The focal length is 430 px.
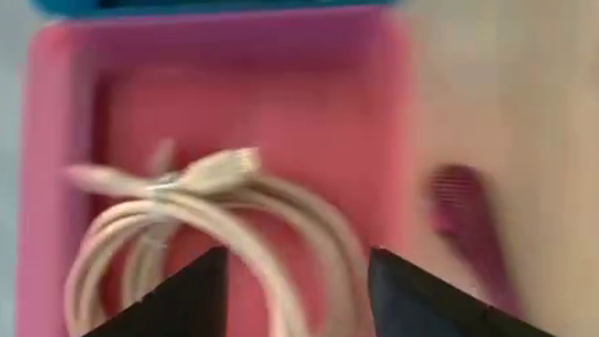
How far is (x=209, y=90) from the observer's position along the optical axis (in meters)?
0.26

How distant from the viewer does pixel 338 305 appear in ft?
0.73

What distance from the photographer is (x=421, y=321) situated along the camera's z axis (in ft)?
0.26

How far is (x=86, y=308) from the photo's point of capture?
0.720ft

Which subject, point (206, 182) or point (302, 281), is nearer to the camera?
point (206, 182)

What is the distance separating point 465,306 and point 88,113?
0.24 m

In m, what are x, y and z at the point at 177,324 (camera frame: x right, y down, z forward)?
(-0.019, 0.024, 0.063)

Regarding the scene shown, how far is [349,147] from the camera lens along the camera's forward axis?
0.24m

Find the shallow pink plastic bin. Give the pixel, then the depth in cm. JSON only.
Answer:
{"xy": [55, 183], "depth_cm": 22.6}

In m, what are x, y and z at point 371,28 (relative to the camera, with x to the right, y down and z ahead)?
(0.030, -0.059, 0.193)

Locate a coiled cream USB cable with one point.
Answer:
[237, 242]

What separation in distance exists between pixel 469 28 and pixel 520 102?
4.6 cm

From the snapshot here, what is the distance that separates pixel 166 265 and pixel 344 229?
10.6 centimetres

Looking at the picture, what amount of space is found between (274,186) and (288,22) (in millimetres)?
82

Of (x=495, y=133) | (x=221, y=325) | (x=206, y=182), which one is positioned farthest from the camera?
(x=495, y=133)

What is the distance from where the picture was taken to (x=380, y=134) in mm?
240

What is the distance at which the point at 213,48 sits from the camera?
8.91 inches

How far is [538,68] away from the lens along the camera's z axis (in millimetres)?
230

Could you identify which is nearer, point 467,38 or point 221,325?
point 221,325
